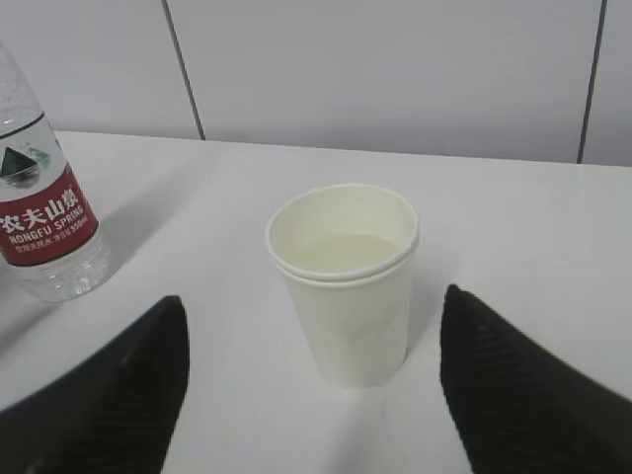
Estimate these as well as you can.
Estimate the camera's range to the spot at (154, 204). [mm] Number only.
473
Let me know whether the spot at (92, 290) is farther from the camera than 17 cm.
yep
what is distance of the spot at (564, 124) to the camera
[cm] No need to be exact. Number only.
44
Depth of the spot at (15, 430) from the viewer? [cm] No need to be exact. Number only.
7
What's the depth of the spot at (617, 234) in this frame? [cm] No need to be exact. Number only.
34
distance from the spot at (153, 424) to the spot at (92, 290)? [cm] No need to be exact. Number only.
31
